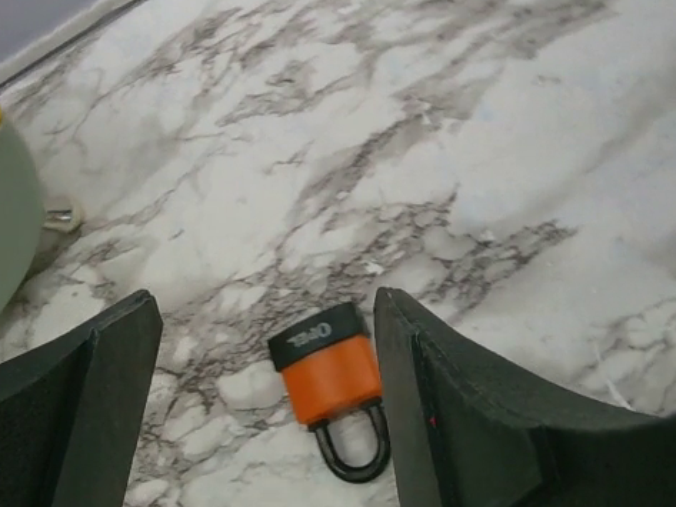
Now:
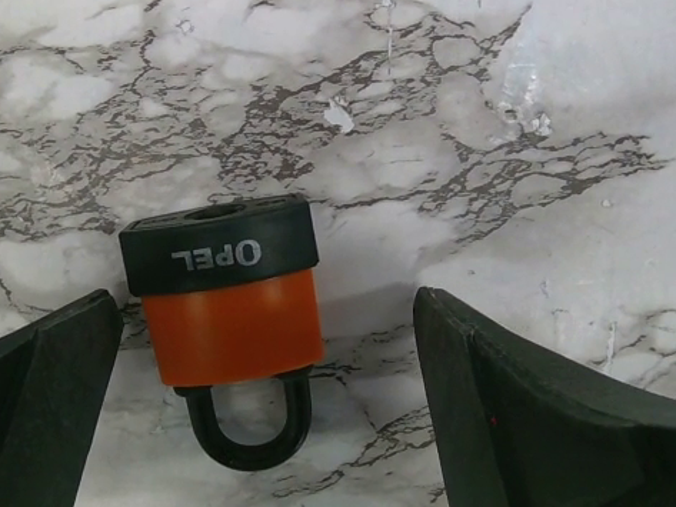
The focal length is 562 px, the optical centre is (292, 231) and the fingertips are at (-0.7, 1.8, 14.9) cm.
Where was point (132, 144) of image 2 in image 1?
[276, 312]
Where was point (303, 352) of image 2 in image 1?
[366, 383]
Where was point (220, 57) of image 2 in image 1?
[311, 259]
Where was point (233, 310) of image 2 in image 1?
[322, 364]
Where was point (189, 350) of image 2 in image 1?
[305, 396]
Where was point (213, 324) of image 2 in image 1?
[313, 375]
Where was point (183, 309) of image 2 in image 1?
[298, 371]
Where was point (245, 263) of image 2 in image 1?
[322, 336]
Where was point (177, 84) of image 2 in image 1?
[294, 278]
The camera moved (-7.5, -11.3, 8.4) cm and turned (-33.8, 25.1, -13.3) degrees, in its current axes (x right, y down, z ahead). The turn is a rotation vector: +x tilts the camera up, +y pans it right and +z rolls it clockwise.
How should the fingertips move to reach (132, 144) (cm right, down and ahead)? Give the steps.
In image 1: (276, 312)
Lens distortion: small
Corrected for the turn = (276, 312) rotated by (33.8, -25.1, 13.3) degrees = (8, -97)
Parallax in y = -97 - 144 = -241 px
Pixels from centre = -97 - 231 = -328 px
Depth = (focal length × move down - pixels from centre × move ahead) / parallax = (562 × (-11.3) - (-328) × 8.4) / (-241) = (-6350.6 - (-2755.2)) / (-241) = -3595.4 / (-241) = 14.9 cm
Right of the camera = (x - centre x) × depth / focal length = (132 - 292) × 14.9 / 562 = -4.2 cm
Down from the camera = (y - centre y) × depth / focal length = (144 - 231) × 14.9 / 562 = -2.3 cm
From the fingertips = (right, down, depth) - fingertips = (-4.2, -2.3, 14.9) - (-0.7, 1.8, 14.9) = (-3.5, -4.1, 0.0) cm
Between the fingers? no
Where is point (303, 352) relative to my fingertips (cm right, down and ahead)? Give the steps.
In image 1: (366, 383)
Lens distortion: small
Corrected for the turn = (366, 383) rotated by (33.8, -25.1, 13.3) degrees = (109, 20)
Parallax in y = 20 - 352 = -332 px
Pixels from centre = 20 - 231 = -211 px
Depth = (focal length × move down - pixels from centre × move ahead) / parallax = (562 × (-11.3) - (-211) × 8.4) / (-332) = (-6350.6 - (-1772.4)) / (-332) = -4578.2 / (-332) = 13.8 cm
Right of the camera = (x - centre x) × depth / focal length = (303 - 292) × 13.8 / 562 = 0.3 cm
Down from the camera = (y - centre y) × depth / focal length = (352 - 231) × 13.8 / 562 = 3.0 cm
From the fingertips = (right, down, depth) - fingertips = (0.3, 3.0, 13.8) - (-0.7, 1.8, 14.9) = (1.0, 1.2, -1.1) cm
Between the fingers? yes
